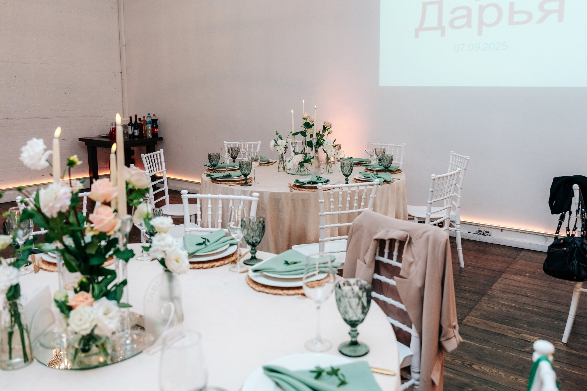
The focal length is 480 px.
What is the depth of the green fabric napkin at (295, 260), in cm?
173.4
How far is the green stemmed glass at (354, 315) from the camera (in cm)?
121.5
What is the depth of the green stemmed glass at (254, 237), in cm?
178.2
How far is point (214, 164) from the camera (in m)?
3.71
